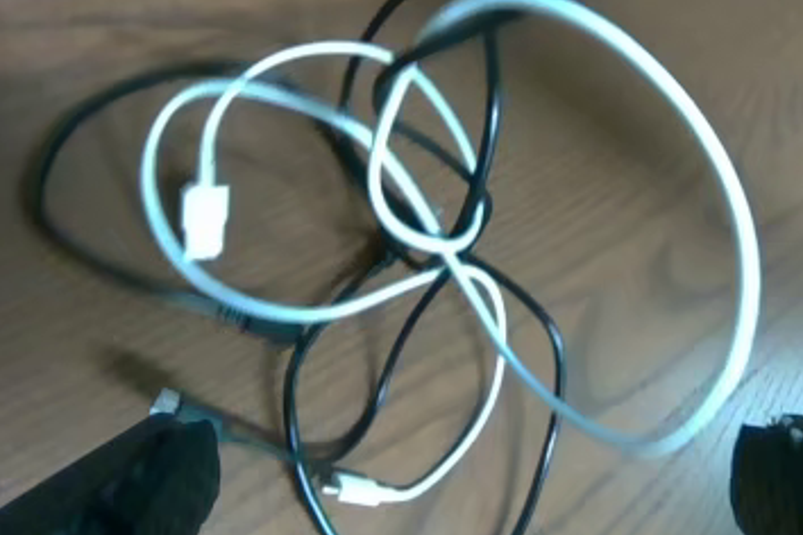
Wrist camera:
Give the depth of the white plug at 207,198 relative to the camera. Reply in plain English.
Its depth is about 26.0 centimetres.
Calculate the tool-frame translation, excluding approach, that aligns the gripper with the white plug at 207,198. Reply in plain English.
Shift 9.6 centimetres left and 4.2 centimetres down.
